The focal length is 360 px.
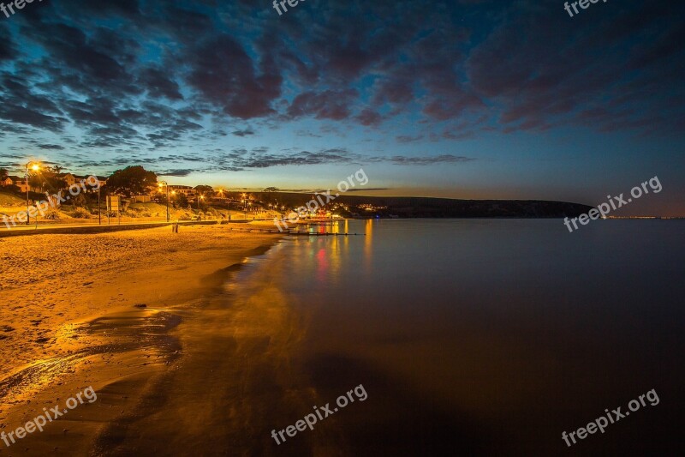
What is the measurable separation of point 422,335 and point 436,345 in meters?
0.81

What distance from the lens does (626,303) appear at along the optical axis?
594 inches

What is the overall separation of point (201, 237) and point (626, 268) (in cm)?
3849

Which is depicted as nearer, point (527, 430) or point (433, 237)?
point (527, 430)

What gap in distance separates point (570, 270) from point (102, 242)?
34.0 meters

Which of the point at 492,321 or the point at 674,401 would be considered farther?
the point at 492,321

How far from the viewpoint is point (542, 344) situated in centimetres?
973

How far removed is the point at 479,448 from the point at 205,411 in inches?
162

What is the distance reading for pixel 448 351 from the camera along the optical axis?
8922mm

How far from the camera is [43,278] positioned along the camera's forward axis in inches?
546

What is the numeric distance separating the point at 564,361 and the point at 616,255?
107 ft

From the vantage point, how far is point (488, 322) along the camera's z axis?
1166 cm

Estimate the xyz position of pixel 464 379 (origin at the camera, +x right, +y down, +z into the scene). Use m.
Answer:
(2.51, 3.11, 7.32)

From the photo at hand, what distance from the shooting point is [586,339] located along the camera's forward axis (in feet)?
33.6

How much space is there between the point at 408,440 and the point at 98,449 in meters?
4.08

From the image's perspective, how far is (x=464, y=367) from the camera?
26.0ft

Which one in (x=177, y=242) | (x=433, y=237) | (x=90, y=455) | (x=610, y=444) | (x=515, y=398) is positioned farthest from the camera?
(x=433, y=237)

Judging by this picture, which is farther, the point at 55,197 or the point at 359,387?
the point at 55,197

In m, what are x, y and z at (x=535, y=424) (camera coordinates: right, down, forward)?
(3.22, 3.27, 5.92)

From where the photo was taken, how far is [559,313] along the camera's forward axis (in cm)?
1323

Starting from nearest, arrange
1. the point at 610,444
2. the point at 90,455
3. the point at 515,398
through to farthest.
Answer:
the point at 90,455, the point at 610,444, the point at 515,398

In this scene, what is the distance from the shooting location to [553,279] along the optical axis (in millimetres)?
21031

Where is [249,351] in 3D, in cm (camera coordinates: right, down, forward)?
(-204, 271, 781)
